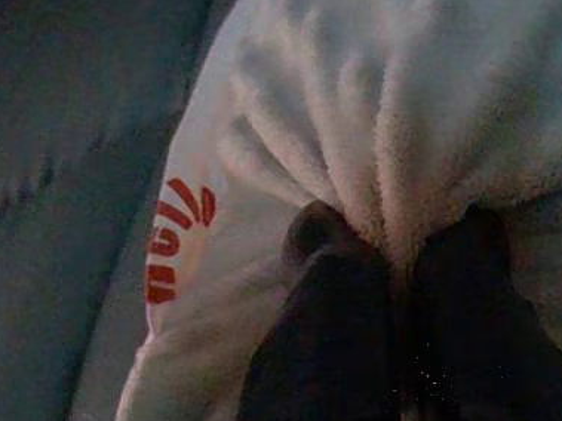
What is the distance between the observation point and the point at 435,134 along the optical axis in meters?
0.08

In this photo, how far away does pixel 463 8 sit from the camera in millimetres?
92

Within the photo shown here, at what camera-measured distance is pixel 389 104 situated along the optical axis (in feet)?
0.28

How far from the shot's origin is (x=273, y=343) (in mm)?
67

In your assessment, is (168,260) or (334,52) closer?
(334,52)

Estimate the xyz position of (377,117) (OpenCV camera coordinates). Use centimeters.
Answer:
(1.4, -1.4, 8.8)

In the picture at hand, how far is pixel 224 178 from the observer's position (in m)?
0.13

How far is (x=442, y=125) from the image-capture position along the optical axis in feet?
0.27

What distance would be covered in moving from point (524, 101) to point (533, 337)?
35 mm

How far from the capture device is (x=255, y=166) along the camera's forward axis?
0.387ft

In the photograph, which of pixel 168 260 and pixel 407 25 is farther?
pixel 168 260

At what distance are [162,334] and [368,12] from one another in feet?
0.23

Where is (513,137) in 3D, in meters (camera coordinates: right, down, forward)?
(0.033, -0.010, 0.082)

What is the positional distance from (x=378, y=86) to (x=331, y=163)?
0.01 metres

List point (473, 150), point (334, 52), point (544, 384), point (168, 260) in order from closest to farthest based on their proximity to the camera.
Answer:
point (544, 384), point (473, 150), point (334, 52), point (168, 260)

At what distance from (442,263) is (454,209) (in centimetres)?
1.2

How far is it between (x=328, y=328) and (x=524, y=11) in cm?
5.7

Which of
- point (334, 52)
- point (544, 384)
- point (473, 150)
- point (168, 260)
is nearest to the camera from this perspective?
point (544, 384)

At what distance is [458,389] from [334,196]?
0.133 ft

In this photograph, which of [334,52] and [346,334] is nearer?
[346,334]

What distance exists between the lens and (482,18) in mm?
90

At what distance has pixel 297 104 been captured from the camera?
11.1cm

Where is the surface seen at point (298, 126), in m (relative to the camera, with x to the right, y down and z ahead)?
(0.003, -0.015, 0.108)
